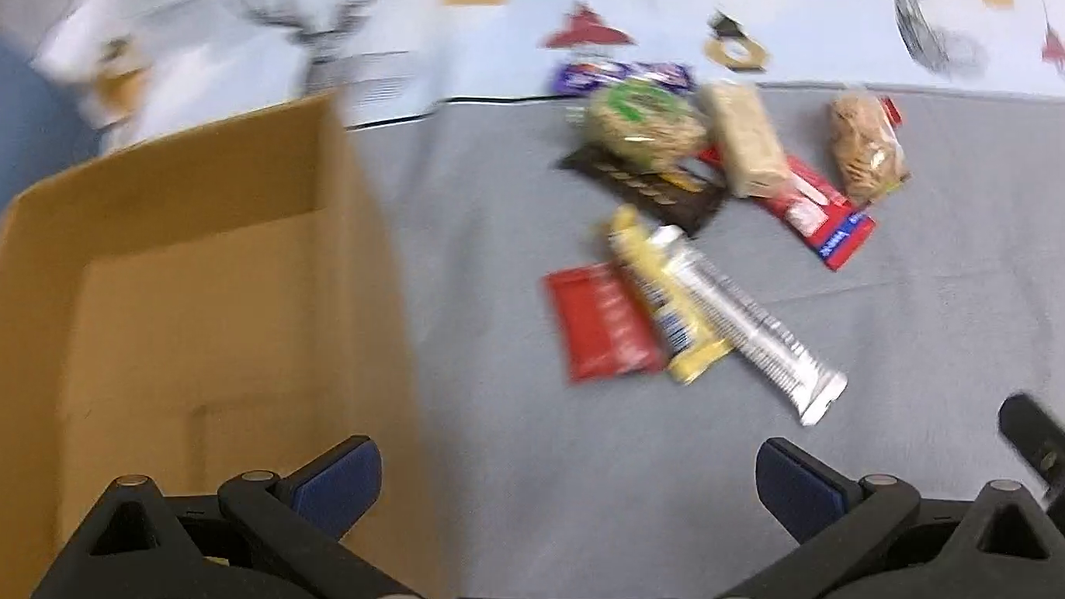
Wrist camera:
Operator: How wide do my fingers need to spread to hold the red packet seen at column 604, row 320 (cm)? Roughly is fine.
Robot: approximately 5 cm
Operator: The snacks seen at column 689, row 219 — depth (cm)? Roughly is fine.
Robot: approximately 39 cm
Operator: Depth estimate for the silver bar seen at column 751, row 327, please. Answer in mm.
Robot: approximately 350 mm
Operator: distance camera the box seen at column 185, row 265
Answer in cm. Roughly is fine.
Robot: approximately 35 cm
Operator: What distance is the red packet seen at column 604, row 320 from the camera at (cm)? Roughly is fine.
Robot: approximately 36 cm
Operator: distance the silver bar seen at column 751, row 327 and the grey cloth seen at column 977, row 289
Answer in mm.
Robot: approximately 211 mm
